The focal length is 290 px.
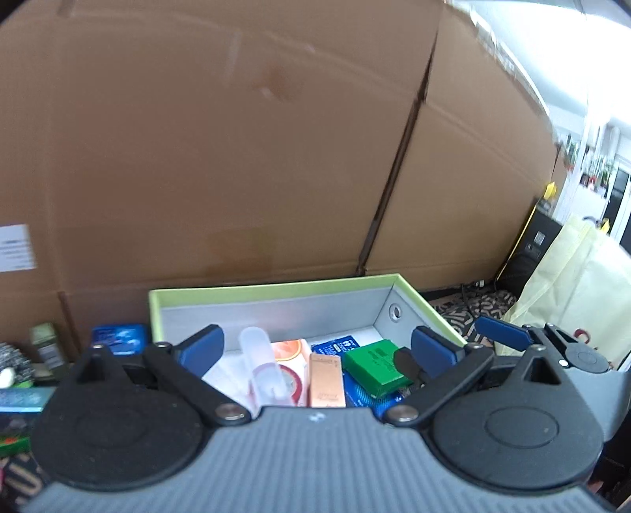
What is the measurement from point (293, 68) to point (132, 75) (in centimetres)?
12.1

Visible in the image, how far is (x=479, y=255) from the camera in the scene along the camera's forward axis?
0.55 m

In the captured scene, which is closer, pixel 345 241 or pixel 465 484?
pixel 465 484

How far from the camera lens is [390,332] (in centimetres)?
36.1

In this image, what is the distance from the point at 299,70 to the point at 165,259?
0.622ft

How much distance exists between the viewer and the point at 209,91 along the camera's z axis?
17.4 cm

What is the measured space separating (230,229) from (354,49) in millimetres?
194

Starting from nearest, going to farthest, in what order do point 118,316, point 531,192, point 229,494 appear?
point 229,494 → point 118,316 → point 531,192

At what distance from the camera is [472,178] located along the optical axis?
39.6cm

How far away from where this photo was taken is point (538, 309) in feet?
1.18

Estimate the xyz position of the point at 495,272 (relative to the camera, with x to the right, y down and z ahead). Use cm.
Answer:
(47.0, 4.1, 67.2)

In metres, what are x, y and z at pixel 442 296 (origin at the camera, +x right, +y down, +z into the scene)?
(0.250, 0.079, 0.548)

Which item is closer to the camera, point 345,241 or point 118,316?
point 118,316

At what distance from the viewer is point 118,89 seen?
5.43 inches

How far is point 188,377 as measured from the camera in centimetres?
7.3

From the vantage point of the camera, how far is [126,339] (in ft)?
0.69

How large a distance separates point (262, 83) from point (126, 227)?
0.15 meters

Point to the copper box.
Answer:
[325, 379]
